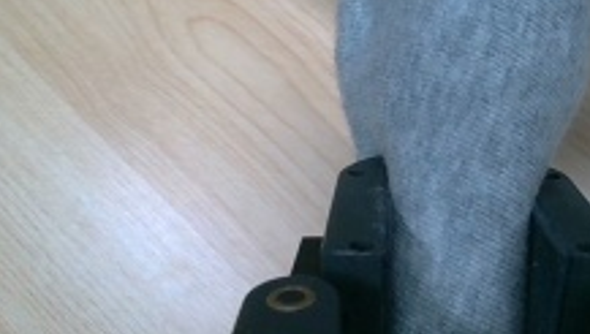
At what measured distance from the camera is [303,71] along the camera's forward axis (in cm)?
18.4

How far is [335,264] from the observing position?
0.076m

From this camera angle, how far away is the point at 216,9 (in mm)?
197

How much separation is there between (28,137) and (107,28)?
43 mm

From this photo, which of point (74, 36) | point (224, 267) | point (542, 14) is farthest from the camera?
point (74, 36)

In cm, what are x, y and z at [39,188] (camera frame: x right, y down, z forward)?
(-7.9, 0.7, 20.2)

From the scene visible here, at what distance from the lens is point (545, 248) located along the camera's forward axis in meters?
0.076

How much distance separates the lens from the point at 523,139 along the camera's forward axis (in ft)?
0.264

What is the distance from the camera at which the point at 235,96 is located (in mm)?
189

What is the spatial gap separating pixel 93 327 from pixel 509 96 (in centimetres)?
15.1

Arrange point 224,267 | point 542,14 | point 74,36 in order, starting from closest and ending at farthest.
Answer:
point 542,14, point 224,267, point 74,36

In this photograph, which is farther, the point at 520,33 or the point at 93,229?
the point at 93,229

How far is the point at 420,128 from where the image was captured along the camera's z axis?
0.277 ft

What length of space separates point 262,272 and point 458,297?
100 millimetres

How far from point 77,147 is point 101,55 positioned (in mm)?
31

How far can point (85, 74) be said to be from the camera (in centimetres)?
20.6

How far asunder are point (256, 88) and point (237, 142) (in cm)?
1.8

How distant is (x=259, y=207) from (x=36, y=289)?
2.90 inches

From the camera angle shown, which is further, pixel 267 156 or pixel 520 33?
pixel 267 156

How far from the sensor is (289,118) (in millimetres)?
182

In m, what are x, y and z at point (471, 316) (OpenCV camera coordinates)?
(0.025, 0.021, 0.080)

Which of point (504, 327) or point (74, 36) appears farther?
point (74, 36)

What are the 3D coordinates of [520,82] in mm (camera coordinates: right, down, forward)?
(31, -12, 78)
